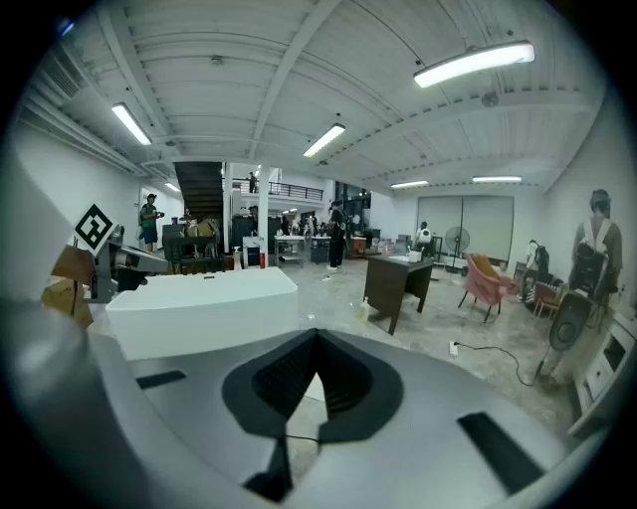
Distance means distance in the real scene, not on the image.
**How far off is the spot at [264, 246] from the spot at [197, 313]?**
They're about 2.65 m apart.

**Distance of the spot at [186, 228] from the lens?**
Depth: 2.77 m.

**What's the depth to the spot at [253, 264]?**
Close to 3.16 m.

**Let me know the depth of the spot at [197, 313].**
The spot at [197, 313] sits about 0.77 m away.

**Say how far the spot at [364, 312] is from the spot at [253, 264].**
I'd say 2.58 m.

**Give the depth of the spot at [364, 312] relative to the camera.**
The spot at [364, 312] sits about 1.58 m away.

